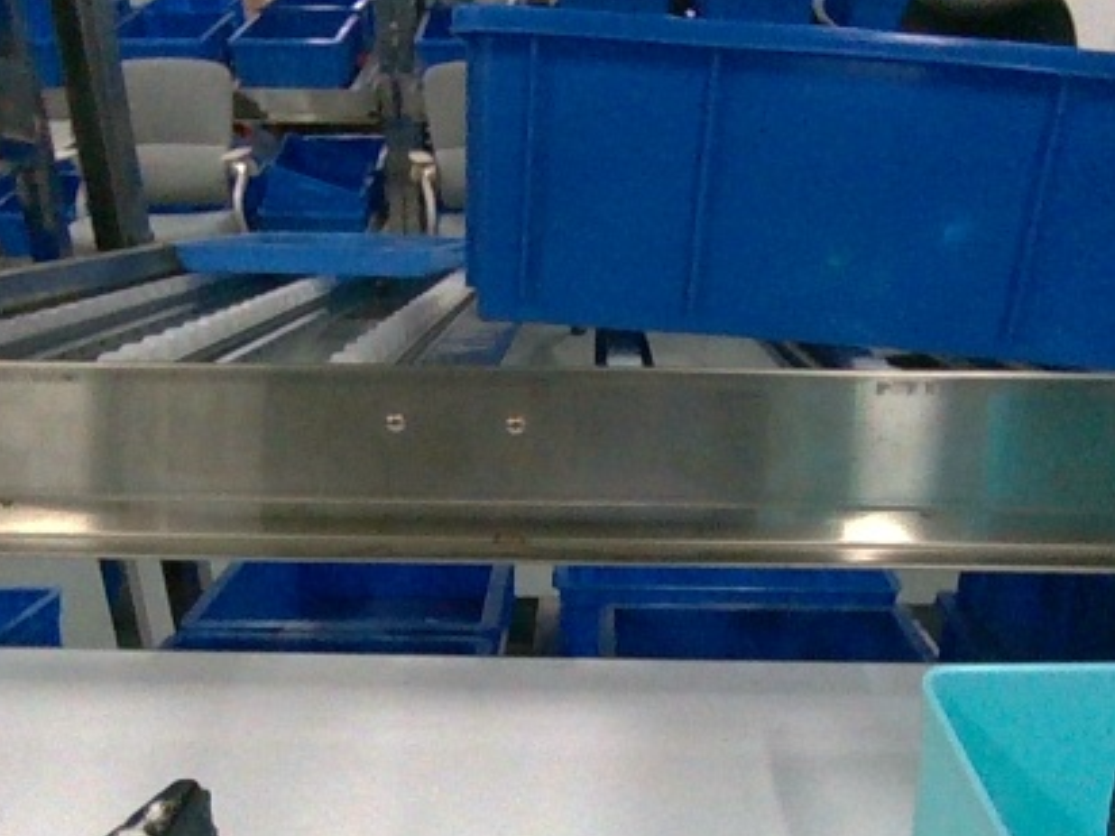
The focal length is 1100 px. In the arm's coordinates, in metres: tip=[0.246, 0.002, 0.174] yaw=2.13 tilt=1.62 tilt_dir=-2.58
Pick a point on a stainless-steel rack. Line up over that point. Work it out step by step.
Stainless-steel rack: pixel (504, 450)
Spot straight below the gripper: below the picture
Offset right in the picture: about -0.042 m
Offset up in the picture: about 0.413 m
Picture right, in the arm's axes = (cos(yaw), sin(yaw)) = (cos(2.13), sin(2.13)) = (-0.531, 0.848)
Picture up, in the arm's axes = (-sin(yaw), cos(yaw)) = (-0.848, -0.531)
Move = offset right * picture right + offset up * picture up = -0.042 * (-0.531, 0.848) + 0.413 * (-0.848, -0.531) = (-0.328, -0.255) m
New position = tip + move = (0.246, 0.002) + (-0.328, -0.255) = (-0.082, -0.253) m
Distance to move = sqrt((-0.328)^2 + (-0.255)^2) = 0.415 m
Lined up before the move (within 0.02 m)? 0.415 >= 0.02, so no
